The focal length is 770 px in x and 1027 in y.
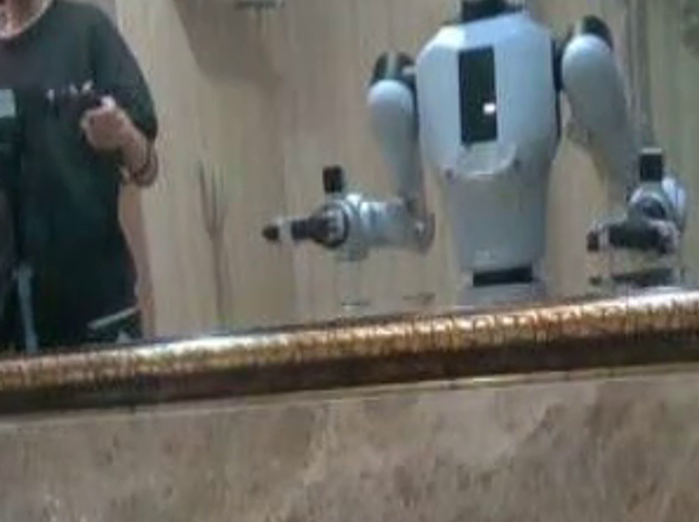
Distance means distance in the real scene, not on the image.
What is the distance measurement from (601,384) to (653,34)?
261.1cm

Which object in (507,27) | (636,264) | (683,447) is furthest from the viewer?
(507,27)

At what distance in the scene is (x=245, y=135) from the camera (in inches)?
125.00

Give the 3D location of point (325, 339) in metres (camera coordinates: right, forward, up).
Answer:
(-0.019, 0.725, -0.056)

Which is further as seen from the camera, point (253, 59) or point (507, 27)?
point (253, 59)

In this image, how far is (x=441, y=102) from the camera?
1.565 metres

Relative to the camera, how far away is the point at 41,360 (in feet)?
2.761

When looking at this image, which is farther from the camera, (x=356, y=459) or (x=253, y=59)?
(x=253, y=59)

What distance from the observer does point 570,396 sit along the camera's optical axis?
66.0cm

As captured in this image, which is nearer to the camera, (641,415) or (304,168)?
(641,415)

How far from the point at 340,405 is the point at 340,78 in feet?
8.545

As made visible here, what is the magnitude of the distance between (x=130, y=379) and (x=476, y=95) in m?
0.914

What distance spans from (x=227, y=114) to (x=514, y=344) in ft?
8.250

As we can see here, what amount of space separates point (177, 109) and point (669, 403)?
236.0cm

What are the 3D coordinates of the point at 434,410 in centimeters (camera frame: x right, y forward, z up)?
(8.0, 70.8, -10.4)

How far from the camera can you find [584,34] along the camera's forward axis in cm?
150.4

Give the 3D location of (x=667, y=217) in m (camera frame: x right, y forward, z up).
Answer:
(0.486, 1.125, 0.053)

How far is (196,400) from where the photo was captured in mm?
799

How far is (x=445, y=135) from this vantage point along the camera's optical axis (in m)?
1.552

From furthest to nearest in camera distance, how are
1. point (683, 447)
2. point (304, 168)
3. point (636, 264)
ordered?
point (304, 168), point (636, 264), point (683, 447)

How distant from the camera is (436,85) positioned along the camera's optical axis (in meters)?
1.576

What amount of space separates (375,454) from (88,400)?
1.018ft

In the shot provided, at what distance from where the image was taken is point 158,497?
815 millimetres
